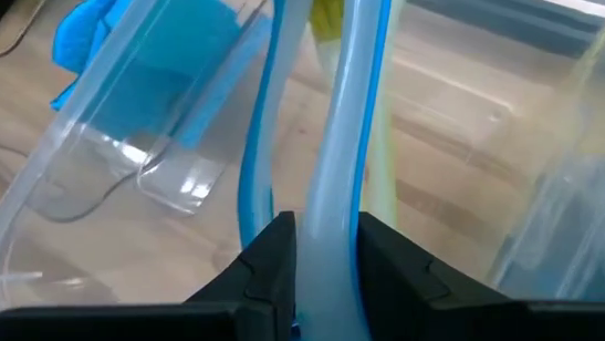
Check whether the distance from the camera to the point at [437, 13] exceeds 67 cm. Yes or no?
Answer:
No
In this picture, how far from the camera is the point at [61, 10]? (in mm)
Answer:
374 mm or so.
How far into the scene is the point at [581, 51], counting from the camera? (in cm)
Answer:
Maybe 23.6 cm.
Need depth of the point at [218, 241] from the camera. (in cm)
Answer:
Depth: 27.2 cm.
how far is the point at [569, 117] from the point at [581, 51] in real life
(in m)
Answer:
About 0.046 m.
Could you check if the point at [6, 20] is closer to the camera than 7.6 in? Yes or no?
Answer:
No
